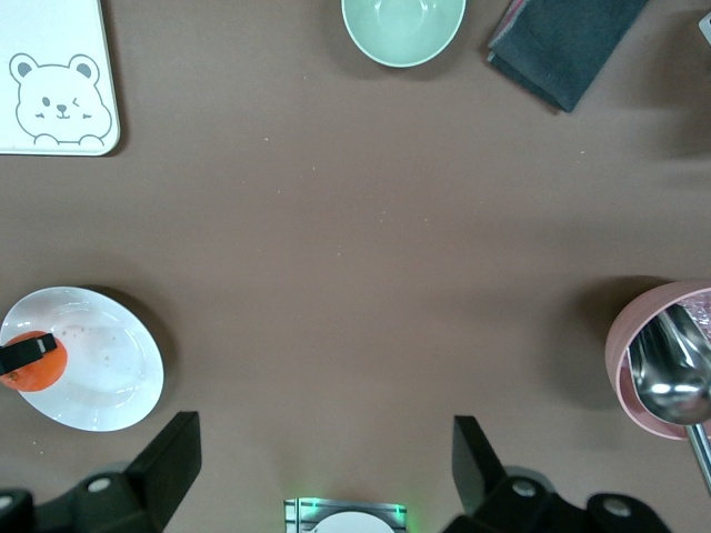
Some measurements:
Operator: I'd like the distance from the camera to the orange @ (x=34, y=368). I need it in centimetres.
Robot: The camera is 53.3 cm from the orange @ (x=34, y=368).
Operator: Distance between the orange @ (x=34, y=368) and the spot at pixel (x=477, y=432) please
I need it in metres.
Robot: Roughly 0.600 m in a straight line.
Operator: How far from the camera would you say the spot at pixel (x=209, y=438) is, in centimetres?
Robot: It's 65.9 cm away.
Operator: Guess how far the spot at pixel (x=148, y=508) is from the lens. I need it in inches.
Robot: The camera is 4.5 in from the spot at pixel (x=148, y=508).
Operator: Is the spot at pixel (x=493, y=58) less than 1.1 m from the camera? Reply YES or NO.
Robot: YES.
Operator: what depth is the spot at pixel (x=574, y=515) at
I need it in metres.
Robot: I'd say 0.102 m.
